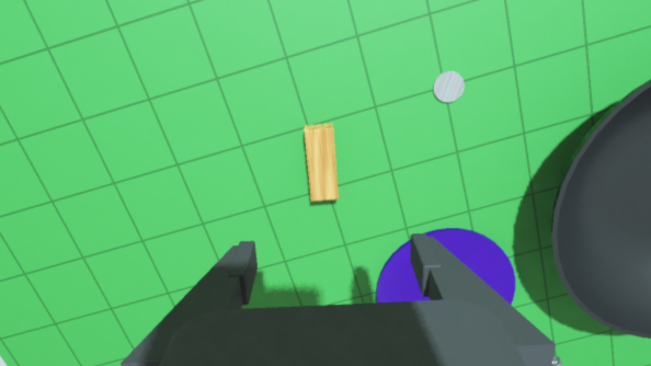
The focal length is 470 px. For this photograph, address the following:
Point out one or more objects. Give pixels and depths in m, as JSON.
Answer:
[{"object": "block", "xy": [321, 162], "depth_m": 0.290}, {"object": "coin", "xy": [448, 87], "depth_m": 0.287}]

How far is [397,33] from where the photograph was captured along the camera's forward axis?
0.909ft

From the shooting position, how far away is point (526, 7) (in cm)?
27.3

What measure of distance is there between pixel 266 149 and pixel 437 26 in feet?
0.42

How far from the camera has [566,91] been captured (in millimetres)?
292

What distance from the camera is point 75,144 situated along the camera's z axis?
0.971ft

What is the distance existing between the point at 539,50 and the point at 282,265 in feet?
0.72

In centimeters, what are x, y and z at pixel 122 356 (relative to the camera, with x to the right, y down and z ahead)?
(-15.5, 13.2, 35.5)

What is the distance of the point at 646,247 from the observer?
1.073 feet

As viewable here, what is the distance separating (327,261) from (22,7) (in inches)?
9.52

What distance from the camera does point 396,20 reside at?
10.80 inches

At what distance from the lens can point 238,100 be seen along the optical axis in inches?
11.37

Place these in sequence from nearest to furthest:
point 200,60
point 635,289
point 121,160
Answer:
point 200,60, point 121,160, point 635,289

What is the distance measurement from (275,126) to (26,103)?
15.2 centimetres

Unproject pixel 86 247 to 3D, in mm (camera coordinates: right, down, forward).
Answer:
(-165, 44, 322)

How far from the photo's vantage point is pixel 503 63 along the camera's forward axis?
28.4cm

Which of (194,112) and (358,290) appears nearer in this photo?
(194,112)

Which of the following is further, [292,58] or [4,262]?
[4,262]
